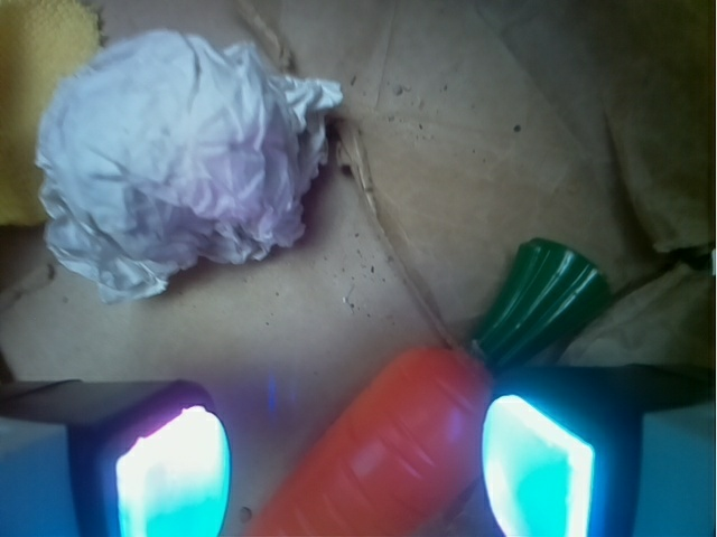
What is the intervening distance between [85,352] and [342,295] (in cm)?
6.8

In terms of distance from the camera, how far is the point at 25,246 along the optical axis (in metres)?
0.094

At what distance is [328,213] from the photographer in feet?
0.313

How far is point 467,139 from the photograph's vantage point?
0.309ft

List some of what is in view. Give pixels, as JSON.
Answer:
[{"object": "crumpled white paper ball", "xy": [179, 167]}, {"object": "carrot", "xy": [381, 449]}]

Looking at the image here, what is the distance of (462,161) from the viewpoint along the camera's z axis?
0.308 ft

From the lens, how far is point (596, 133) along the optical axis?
9.0cm

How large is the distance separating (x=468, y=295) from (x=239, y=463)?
0.071 metres

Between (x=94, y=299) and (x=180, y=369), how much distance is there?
3.0 cm

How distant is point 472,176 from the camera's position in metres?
0.094

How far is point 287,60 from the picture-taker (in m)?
0.096

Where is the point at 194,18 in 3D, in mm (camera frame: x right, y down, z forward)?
(-41, -72, 99)

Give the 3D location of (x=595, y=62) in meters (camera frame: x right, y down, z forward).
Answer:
(0.063, -0.053, 0.085)

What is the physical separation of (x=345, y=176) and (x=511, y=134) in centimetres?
4.4

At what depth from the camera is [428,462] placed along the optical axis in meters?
0.072
